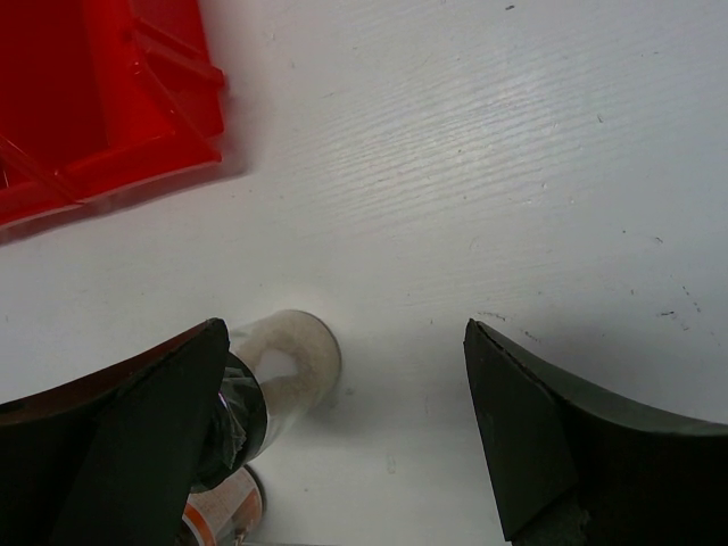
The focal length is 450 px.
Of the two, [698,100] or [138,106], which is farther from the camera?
[138,106]

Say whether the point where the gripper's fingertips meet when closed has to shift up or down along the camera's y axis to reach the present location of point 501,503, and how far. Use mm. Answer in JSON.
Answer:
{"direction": "down", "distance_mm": 41}

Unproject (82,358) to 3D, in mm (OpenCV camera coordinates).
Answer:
(-233, 65, 365)

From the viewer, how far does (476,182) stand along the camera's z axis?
241mm

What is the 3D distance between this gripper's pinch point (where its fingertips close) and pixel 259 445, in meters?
0.090

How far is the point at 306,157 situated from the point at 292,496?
9.02 inches

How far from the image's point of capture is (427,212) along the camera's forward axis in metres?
0.252

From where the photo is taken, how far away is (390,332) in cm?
26.9

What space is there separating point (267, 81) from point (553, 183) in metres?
0.181

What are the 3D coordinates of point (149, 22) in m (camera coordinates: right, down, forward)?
(-0.111, -0.133, 0.227)

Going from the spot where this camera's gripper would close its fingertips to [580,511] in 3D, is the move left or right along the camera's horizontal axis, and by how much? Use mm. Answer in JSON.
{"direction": "right", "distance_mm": 43}

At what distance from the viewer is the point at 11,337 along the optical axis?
39.3 centimetres

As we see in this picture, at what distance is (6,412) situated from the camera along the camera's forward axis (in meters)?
0.070

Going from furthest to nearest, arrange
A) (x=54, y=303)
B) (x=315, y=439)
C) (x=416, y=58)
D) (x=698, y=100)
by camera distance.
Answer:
(x=54, y=303), (x=315, y=439), (x=416, y=58), (x=698, y=100)

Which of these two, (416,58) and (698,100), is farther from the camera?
(416,58)

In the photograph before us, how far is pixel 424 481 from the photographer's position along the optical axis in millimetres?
273

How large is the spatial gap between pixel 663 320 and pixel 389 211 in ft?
0.499

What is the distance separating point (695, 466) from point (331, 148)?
0.246 metres

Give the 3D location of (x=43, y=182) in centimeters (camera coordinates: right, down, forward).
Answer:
(-20.8, -6.3, 28.5)

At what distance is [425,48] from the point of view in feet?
0.793

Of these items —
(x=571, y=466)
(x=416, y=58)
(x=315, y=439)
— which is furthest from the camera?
(x=315, y=439)

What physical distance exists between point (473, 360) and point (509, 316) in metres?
0.113

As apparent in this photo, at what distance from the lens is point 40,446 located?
0.060 m

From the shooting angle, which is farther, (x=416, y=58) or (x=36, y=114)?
(x=36, y=114)

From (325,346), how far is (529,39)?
0.200m

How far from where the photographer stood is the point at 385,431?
0.278 metres

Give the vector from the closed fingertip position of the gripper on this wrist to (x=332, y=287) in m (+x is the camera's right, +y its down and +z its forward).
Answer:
(-0.013, -0.012, 0.129)
